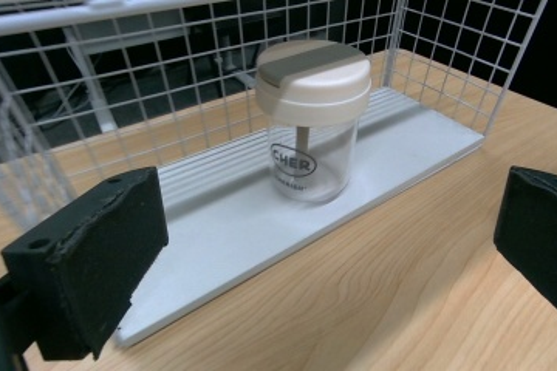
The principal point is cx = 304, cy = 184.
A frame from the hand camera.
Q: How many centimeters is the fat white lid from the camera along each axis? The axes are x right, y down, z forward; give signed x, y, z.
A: (0.6, -7.1, 21.4)
